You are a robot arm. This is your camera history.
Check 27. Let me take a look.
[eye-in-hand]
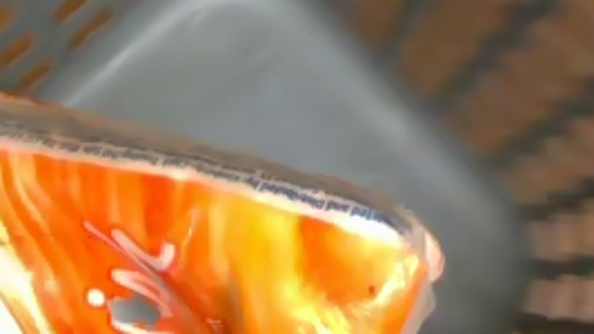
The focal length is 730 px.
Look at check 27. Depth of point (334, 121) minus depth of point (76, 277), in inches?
Roughly 9.9in farther from the camera.
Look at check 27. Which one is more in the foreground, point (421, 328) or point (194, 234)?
point (194, 234)
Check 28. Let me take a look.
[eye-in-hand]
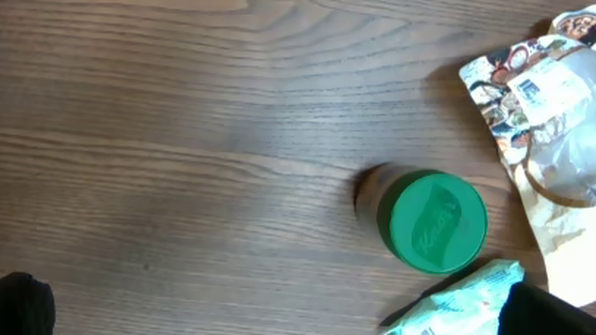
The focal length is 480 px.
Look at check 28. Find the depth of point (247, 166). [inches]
14.7in from the camera.
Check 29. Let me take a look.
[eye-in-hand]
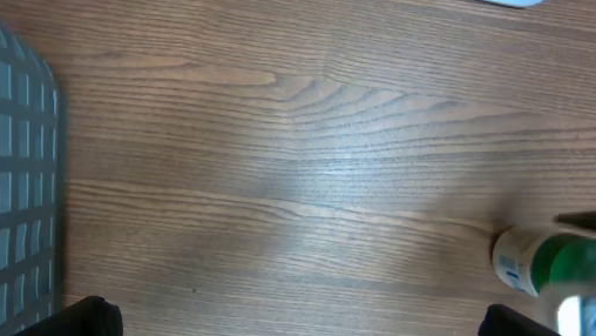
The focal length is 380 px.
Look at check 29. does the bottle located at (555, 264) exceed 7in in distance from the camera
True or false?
True.
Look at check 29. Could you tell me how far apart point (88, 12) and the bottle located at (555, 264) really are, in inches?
I'd say 18.3in.
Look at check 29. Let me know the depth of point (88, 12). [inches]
14.2in or so.
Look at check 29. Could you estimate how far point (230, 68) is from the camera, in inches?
Somewhere near 14.6in.
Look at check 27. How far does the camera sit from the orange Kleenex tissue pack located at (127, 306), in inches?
I'd estimate 3.8in.
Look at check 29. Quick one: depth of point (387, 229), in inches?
Somewhere near 15.1in.
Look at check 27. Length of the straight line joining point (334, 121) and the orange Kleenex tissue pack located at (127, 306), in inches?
I'd say 10.2in.
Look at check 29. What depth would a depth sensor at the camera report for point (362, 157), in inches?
I'd say 15.0in.
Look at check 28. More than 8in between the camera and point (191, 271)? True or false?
True.
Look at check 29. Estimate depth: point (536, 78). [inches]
15.7in from the camera.
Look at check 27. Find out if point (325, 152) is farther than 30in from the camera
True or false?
False.
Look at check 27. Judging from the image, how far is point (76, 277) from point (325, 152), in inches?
roughly 10.0in
